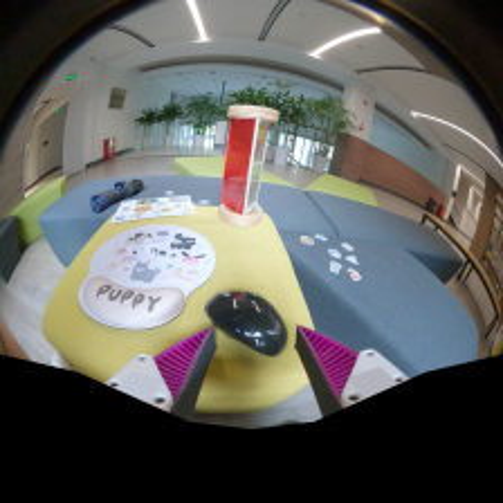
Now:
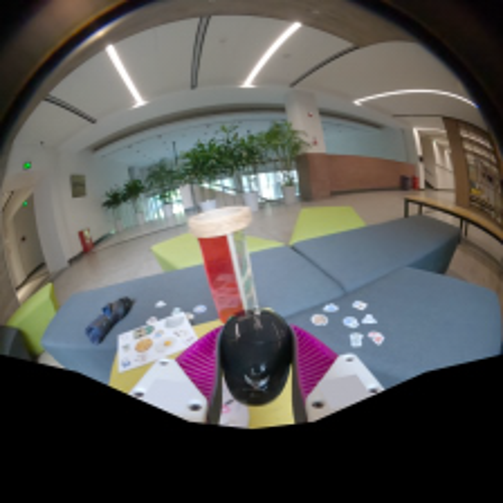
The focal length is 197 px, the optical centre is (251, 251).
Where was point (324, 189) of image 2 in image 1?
[354, 173]
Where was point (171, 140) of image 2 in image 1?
[223, 79]
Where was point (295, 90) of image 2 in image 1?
[358, 77]
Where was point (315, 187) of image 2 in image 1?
[346, 167]
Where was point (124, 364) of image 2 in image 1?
[118, 218]
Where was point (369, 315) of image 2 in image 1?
[353, 257]
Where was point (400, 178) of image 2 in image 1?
[428, 199]
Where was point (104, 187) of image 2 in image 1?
[142, 105]
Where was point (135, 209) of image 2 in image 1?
[167, 132]
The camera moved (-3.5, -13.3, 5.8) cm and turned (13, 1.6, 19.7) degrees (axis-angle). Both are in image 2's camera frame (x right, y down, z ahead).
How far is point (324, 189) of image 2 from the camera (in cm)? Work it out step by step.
Match in image 1: (354, 173)
Lens distortion: too large to triangulate
Depth ~ 470.4 cm
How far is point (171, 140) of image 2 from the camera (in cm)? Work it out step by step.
Match in image 1: (223, 79)
Lens distortion: too large to triangulate
Depth ~ 530.9 cm
